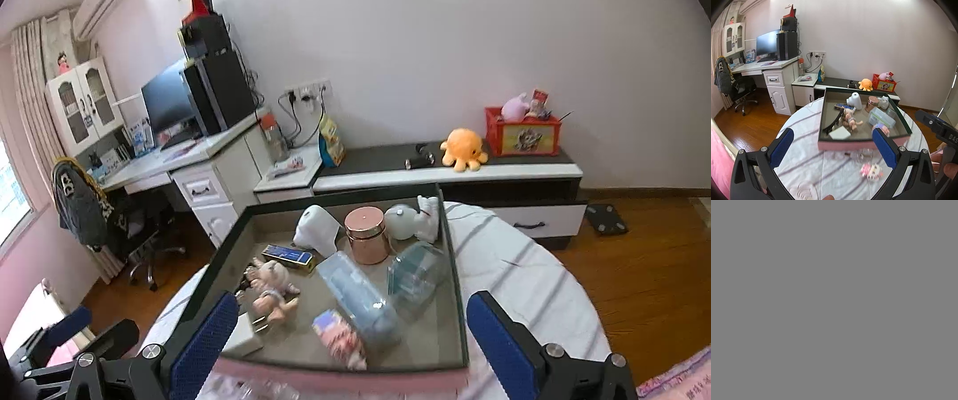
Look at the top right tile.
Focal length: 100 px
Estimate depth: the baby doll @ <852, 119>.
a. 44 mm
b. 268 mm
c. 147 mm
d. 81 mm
b
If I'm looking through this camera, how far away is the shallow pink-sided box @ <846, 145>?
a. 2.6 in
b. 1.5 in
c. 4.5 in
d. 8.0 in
d
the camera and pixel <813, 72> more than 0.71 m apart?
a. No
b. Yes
b
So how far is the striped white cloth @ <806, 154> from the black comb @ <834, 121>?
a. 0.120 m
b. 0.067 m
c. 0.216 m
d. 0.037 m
a
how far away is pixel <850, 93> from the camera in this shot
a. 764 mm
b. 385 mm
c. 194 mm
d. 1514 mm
b
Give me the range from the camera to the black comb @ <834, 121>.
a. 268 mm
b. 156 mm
a
